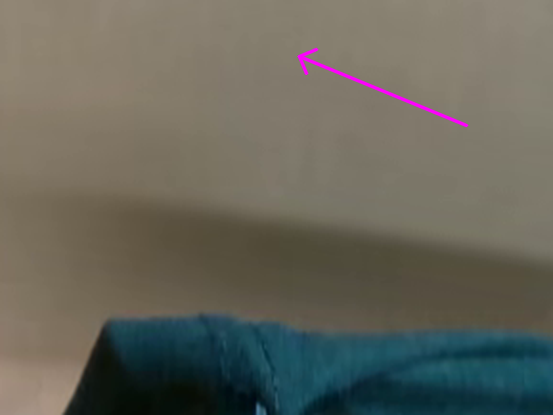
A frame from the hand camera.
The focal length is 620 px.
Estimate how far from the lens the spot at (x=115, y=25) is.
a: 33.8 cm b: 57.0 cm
a
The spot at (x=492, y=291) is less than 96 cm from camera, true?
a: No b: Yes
b
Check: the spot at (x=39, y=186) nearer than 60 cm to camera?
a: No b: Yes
b
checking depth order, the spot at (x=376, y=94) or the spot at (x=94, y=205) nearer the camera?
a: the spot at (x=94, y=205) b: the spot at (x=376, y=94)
b
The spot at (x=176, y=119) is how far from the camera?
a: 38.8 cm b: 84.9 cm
a
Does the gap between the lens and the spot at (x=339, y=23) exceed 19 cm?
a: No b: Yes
b
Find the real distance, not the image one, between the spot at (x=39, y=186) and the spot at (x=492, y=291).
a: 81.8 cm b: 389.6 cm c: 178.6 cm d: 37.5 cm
d
